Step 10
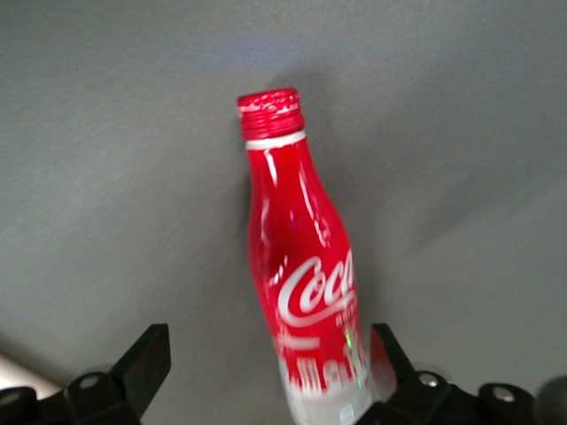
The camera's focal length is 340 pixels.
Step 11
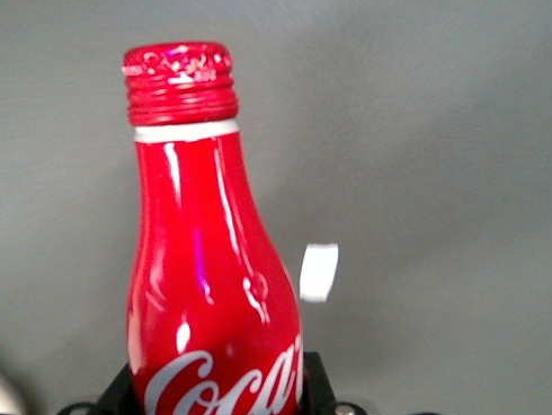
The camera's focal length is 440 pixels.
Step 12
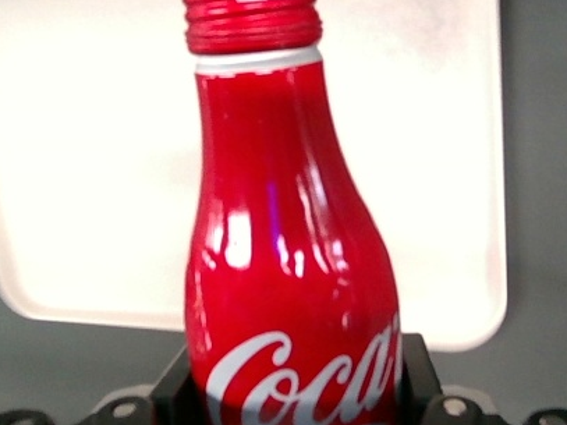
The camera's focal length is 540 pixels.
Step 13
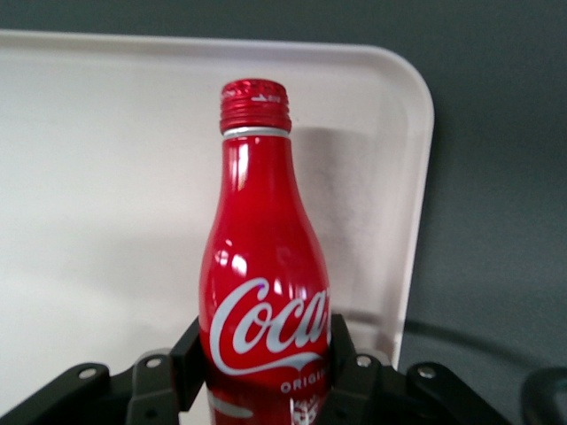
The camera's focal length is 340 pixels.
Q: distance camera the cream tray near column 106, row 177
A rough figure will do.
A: Roughly 21 centimetres from the viewpoint.
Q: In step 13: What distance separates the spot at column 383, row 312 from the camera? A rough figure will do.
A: About 17 centimetres.
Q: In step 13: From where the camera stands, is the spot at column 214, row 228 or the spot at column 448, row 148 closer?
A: The spot at column 214, row 228 is closer to the camera.
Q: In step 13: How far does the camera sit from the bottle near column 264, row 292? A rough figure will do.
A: Maybe 10 centimetres.
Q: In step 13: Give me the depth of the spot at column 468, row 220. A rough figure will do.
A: 17 centimetres from the camera.
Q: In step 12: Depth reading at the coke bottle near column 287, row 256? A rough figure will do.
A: Somewhere near 11 centimetres.
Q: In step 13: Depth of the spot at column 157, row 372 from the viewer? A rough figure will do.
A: I'd estimate 10 centimetres.
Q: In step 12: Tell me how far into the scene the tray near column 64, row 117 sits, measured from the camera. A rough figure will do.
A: Depth: 39 centimetres.
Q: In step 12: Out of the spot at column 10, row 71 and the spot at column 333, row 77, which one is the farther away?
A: Farther: the spot at column 10, row 71
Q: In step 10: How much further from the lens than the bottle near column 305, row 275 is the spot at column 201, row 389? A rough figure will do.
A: That's about 8 centimetres.
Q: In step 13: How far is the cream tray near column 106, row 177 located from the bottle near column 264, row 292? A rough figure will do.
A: Roughly 15 centimetres in a straight line.
